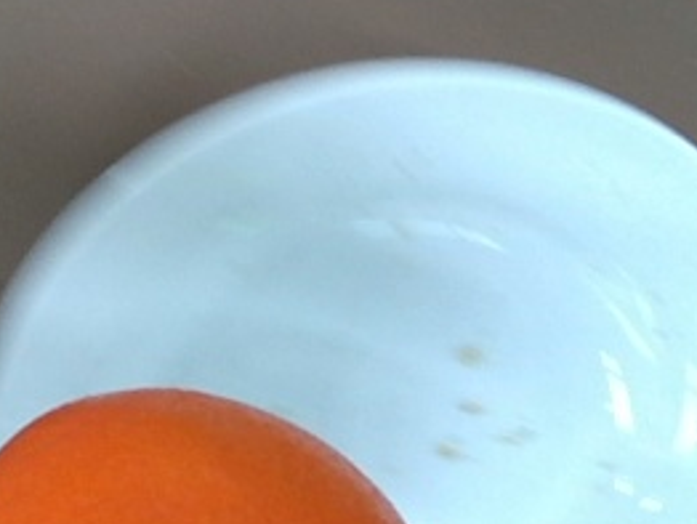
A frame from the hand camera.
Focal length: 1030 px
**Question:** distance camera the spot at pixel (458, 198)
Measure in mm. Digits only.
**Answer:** 263

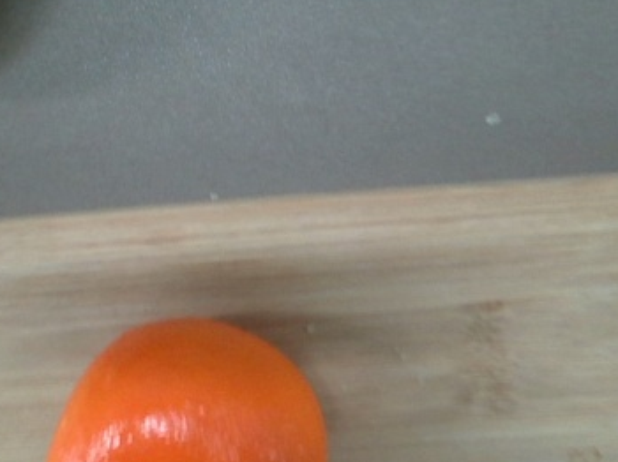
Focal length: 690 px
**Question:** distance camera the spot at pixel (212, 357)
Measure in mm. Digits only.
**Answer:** 171

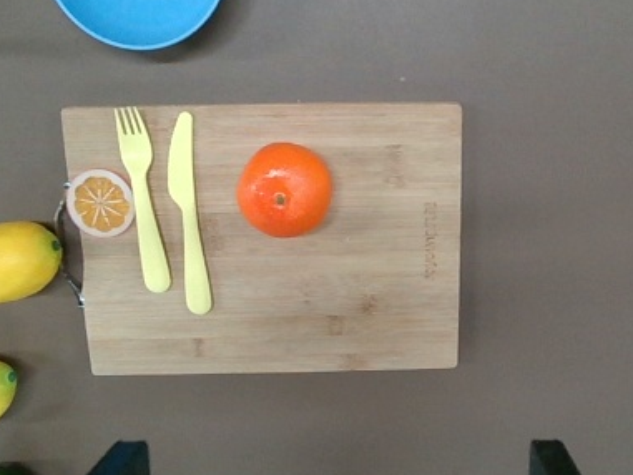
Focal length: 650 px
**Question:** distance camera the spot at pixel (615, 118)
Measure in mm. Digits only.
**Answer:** 529

